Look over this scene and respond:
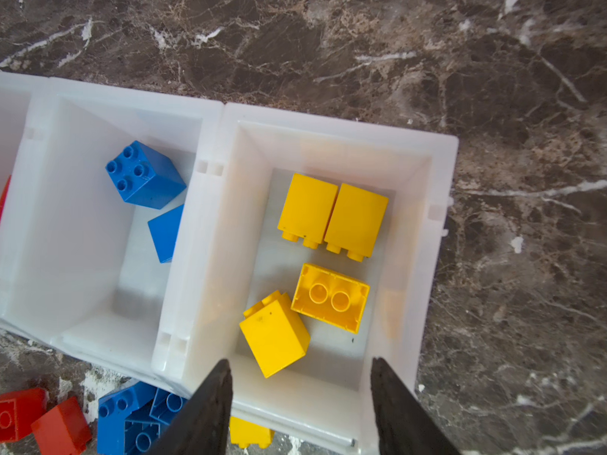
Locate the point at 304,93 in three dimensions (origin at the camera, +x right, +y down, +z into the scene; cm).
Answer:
(0.0, -10.5, 21.6)

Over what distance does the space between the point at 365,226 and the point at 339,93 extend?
112 mm

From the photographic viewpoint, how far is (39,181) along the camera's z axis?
0.154 meters

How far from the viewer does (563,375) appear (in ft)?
0.578

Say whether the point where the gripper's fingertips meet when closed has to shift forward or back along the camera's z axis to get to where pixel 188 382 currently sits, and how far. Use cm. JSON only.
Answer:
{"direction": "forward", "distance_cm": 4.4}

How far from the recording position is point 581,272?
17.9 cm

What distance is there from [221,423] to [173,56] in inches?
10.88

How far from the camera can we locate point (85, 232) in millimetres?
188

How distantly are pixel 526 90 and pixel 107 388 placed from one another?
1.348 feet

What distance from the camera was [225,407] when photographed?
8.6 centimetres

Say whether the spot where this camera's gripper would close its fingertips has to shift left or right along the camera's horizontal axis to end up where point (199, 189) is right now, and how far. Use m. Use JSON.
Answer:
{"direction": "left", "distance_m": 0.053}

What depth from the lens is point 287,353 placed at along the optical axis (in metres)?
0.169

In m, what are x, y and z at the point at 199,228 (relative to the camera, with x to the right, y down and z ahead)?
(-0.055, 0.000, 0.136)

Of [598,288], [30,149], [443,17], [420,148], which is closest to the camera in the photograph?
[420,148]

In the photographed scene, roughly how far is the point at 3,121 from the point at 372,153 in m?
0.314

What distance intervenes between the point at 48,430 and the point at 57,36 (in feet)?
1.148

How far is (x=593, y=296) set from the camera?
6.95 inches

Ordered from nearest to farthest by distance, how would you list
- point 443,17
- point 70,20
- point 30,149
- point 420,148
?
1. point 420,148
2. point 30,149
3. point 443,17
4. point 70,20

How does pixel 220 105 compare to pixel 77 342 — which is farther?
pixel 77 342

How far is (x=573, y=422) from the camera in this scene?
17.4 cm

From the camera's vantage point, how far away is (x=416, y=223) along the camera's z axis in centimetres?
12.6

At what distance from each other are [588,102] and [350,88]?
16.7 centimetres

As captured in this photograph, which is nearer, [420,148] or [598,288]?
[420,148]

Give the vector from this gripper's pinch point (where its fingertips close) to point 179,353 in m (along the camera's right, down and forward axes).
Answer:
(-0.062, 0.011, 0.038)

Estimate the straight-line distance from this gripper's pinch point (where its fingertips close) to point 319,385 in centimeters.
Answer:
10.9

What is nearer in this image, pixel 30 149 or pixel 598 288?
pixel 30 149

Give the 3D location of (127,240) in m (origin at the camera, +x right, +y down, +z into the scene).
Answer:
(-0.157, 0.011, 0.226)
